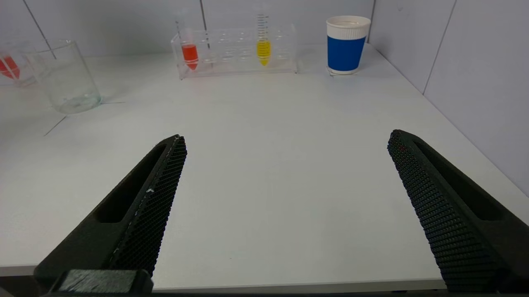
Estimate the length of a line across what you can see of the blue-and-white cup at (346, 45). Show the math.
Real size ≈ 6.4 cm
Edges: (327, 45), (363, 45)
Size in pixels = 363 - 327 = 36 px
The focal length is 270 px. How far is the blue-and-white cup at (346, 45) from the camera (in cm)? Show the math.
Distance = focal length × real size / size in pixels = 270 × 6.4 / 36 = 48.0 cm
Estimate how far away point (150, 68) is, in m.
0.596
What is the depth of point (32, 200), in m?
0.299
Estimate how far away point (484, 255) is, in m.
0.068
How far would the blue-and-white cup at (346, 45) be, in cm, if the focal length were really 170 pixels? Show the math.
Distance = focal length × real size / size in pixels = 170 × 6.4 / 36 = 30.2 cm
